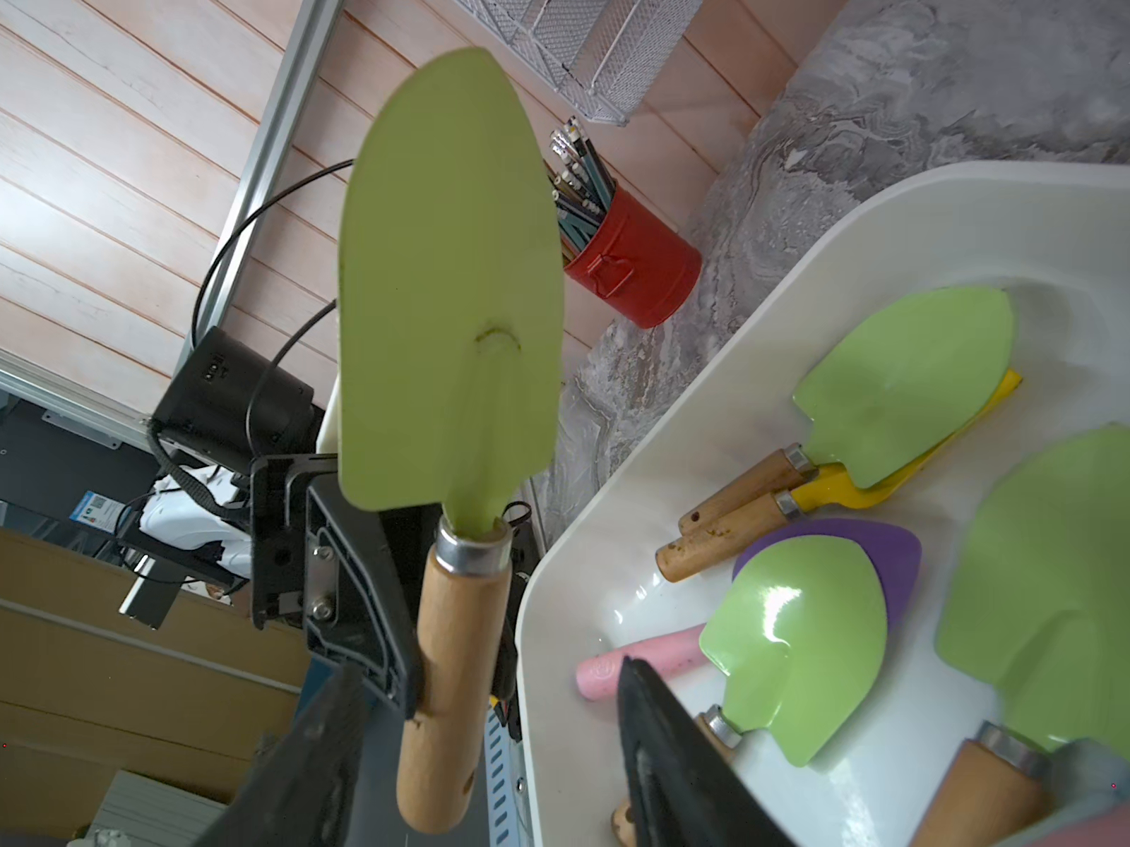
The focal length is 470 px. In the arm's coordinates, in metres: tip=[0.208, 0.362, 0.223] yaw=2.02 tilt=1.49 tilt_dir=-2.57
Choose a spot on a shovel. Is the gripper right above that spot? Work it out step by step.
Shovel: at (450, 260)
Going straight down, the gripper lands: below the image
Offset right in the image ≈ 0.049 m
Offset up in the image ≈ 0.043 m
Image right, in the arm's axes = (cos(yaw), sin(yaw)) = (cos(2.02), sin(2.02)) = (-0.434, 0.901)
Image up, in the arm's axes = (-sin(yaw), cos(yaw)) = (-0.901, -0.434)
Move = offset right × image right + offset up × image up = 0.049 × (-0.434, 0.901) + 0.043 × (-0.901, -0.434) = (-0.060, 0.025) m
Target = tip + move = (0.208, 0.362) + (-0.060, 0.025) = (0.148, 0.387) m
Length of the move = √((-0.060)² + 0.025²) = 0.065 m
Lined up (within 0.02 m)? 0.065 ≥ 0.02, so no
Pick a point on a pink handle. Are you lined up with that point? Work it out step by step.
Pink handle: at (671, 651)
Going straight down, the gripper lands: below the image
Offset right in the image ≈ -0.087 m
Offset up in the image ≈ 0.111 m
Image right, in the arm's axes = (cos(yaw), sin(yaw)) = (cos(2.02), sin(2.02)) = (-0.434, 0.901)
Image up, in the arm's axes = (-sin(yaw), cos(yaw)) = (-0.901, -0.434)
Move = offset right × image right + offset up × image up = -0.087 × (-0.434, 0.901) + 0.111 × (-0.901, -0.434) = (-0.062, -0.127) m
Target = tip + move = (0.208, 0.362) + (-0.062, -0.127) = (0.146, 0.235) m
Length of the move = √((-0.062)² + (-0.127)²) = 0.141 m
Lined up (within 0.02 m)? 0.141 ≥ 0.02, so no
